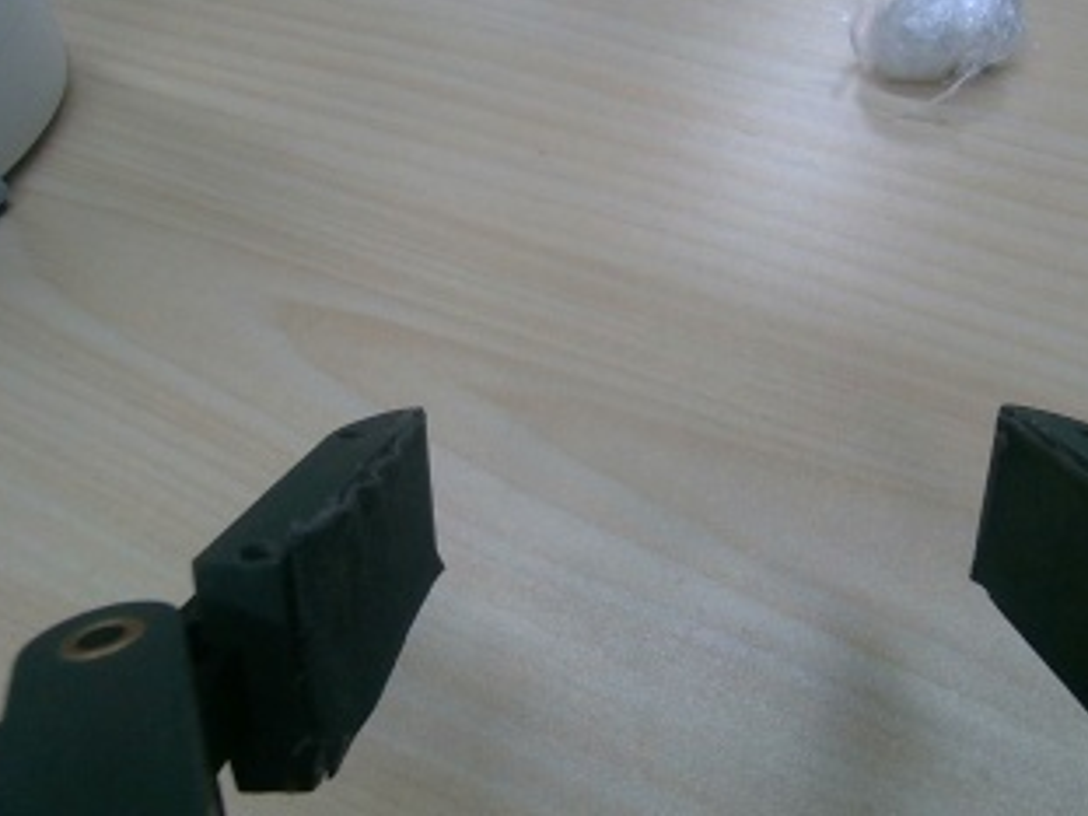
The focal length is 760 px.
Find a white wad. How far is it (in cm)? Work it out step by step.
Location: (942, 29)
Endpoints: (851, 29), (1023, 29)
Size in the image = 1023 - 851 = 172 px
Real size ≈ 4.4 cm
Distance = focal length × real size / size in the image = 760 × 4.4 / 172 = 19.4 cm
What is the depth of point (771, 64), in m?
0.206
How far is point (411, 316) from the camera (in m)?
0.158
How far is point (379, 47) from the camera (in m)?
0.207
